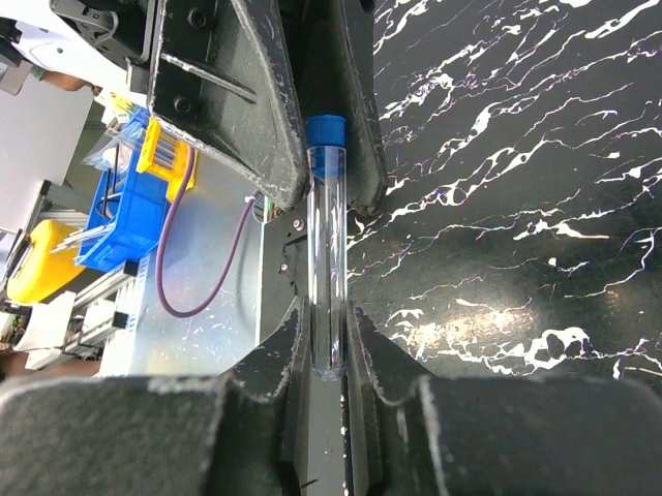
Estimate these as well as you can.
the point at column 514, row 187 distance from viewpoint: 33.9 centimeters
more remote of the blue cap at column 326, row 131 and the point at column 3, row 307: the point at column 3, row 307
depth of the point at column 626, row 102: 30.3 centimeters
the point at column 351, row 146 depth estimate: 13.6 centimeters
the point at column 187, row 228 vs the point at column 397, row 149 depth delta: 27.1 centimeters
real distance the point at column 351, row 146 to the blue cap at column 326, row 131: 1.2 centimeters
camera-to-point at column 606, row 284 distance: 27.2 centimeters
